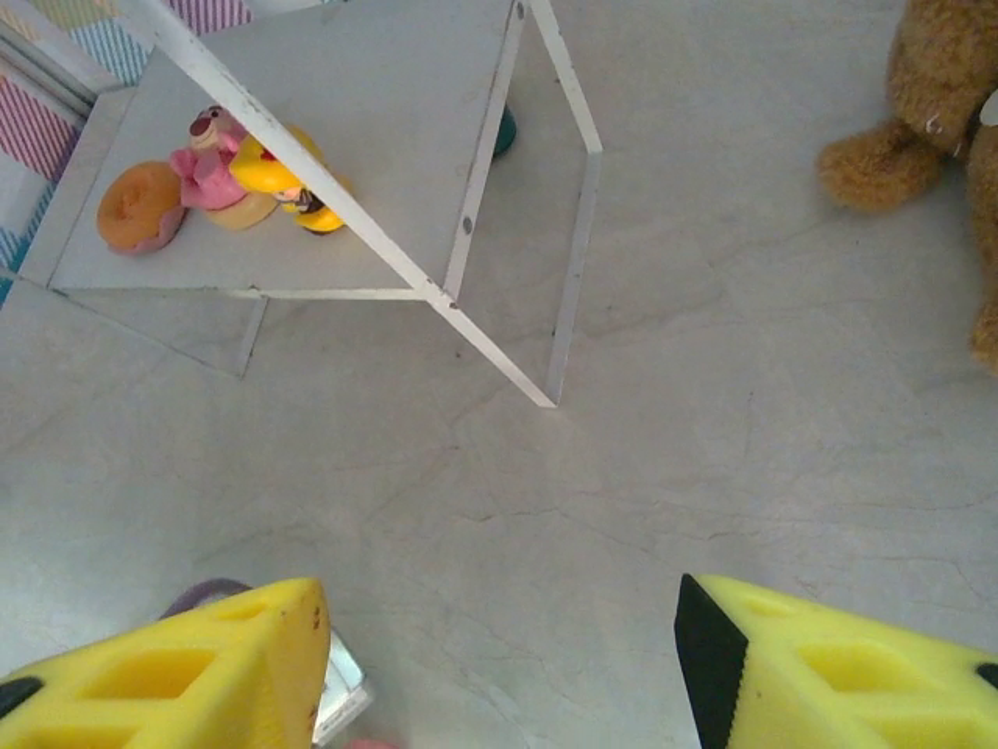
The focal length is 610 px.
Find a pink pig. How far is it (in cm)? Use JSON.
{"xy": [209, 188], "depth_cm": 30.6}
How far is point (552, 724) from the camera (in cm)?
33.6
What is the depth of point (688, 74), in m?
0.453
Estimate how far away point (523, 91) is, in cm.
51.0
